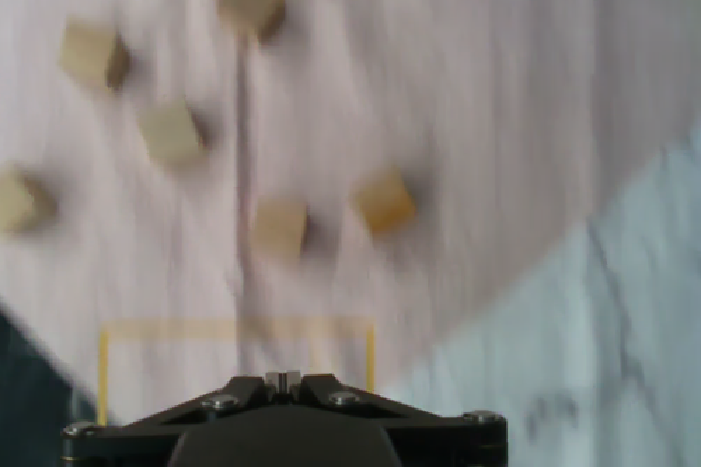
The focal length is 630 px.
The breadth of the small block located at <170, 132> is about three centimetres.
